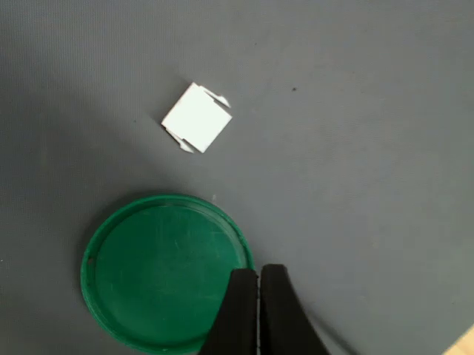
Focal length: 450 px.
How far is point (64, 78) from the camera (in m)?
0.21
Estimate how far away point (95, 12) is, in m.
0.21
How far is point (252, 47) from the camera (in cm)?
21.7
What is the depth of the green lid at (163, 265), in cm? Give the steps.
Physical span ≈ 8.4 cm
Edge pixels: (115, 337), (206, 201)
Span in pixels = √((206 − 115)² + (337 − 201)²) = 164 px
Distance = focal length × physical span ÷ span in pixels = 450 × 8.4 ÷ 164 = 23.0 cm
